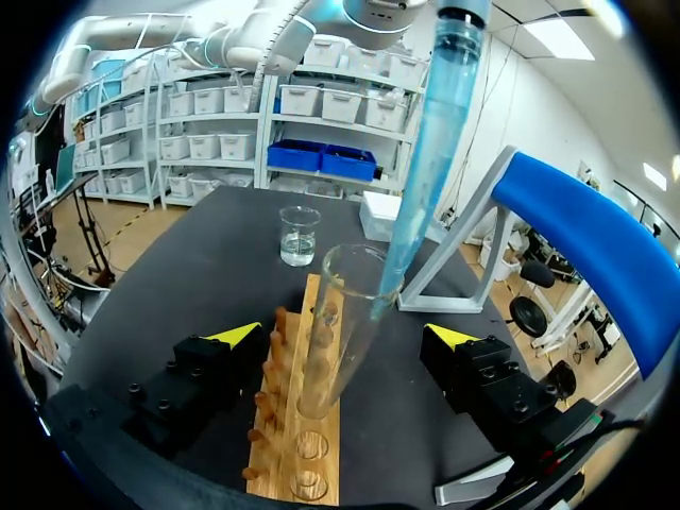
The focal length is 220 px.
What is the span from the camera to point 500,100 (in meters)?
1.66

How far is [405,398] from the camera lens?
0.20 m

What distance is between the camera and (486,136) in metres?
1.93

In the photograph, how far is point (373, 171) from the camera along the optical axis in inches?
64.29

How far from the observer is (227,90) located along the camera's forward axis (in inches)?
50.35

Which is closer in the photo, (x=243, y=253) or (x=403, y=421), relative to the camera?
(x=403, y=421)

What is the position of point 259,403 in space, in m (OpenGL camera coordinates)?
(-0.063, -0.114, -0.128)

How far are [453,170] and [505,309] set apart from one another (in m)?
1.54

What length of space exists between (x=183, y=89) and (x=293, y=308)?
2728mm

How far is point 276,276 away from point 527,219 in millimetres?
343

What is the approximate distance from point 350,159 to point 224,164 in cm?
105.9

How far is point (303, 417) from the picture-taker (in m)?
0.11

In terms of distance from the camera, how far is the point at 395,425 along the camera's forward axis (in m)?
0.18

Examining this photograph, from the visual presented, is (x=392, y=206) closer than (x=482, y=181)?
No

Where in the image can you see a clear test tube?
(335, 319)

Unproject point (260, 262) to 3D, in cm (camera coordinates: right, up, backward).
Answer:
(-14.0, -2.4, -35.9)

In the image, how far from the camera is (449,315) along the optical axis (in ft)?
1.08

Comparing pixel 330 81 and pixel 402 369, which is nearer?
pixel 402 369
